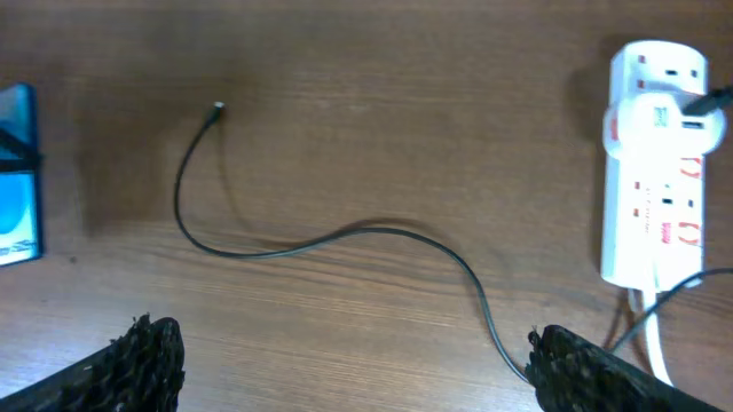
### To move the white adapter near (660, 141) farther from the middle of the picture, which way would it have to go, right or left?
right

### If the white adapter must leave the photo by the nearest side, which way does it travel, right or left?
right

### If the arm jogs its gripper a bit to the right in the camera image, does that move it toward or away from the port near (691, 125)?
toward

